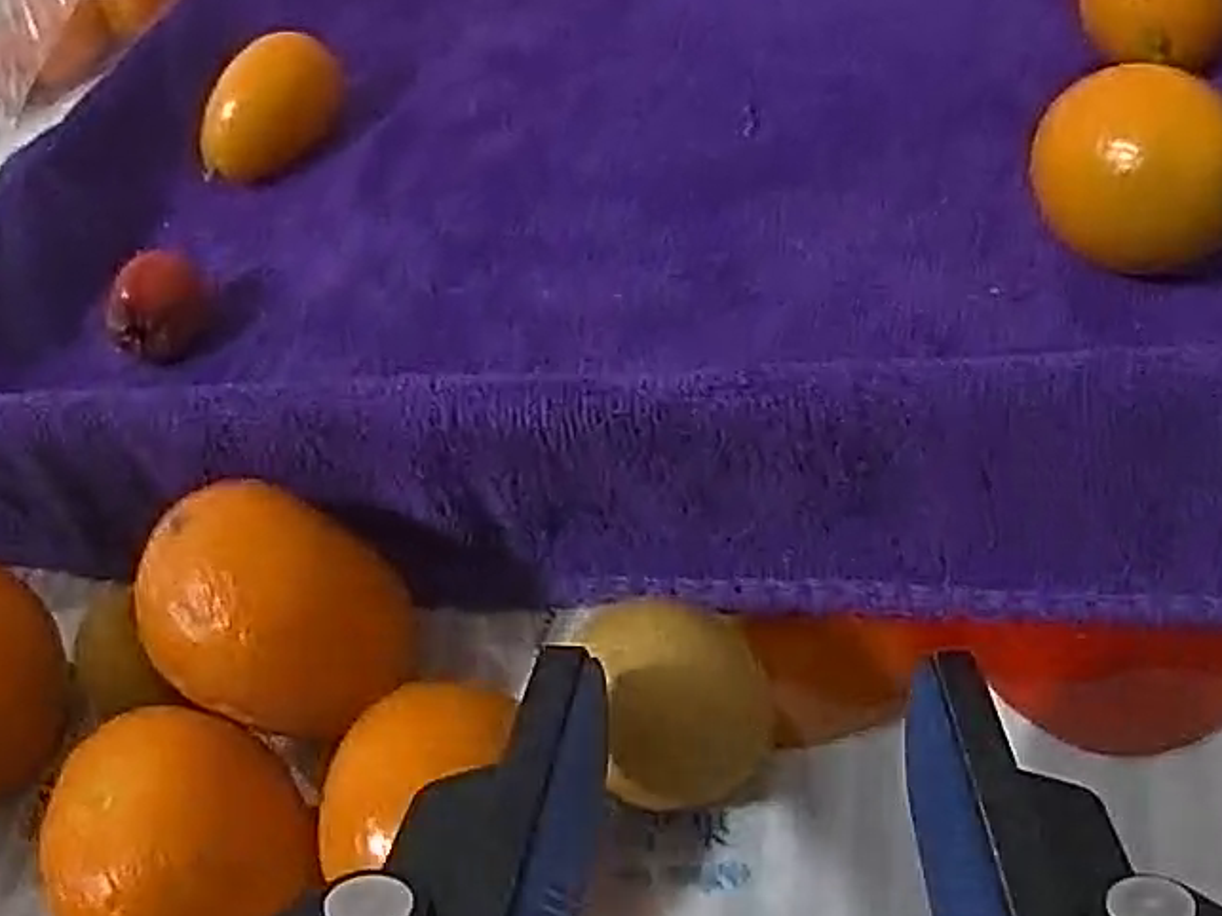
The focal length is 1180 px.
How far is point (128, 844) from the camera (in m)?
0.12
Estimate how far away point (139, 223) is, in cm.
28.1
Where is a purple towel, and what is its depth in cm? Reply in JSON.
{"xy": [669, 270], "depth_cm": 21.3}
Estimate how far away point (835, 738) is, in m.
0.15
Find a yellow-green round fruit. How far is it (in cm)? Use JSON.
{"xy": [690, 690], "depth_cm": 13.3}
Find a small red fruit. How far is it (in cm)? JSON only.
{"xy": [152, 305], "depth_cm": 22.9}
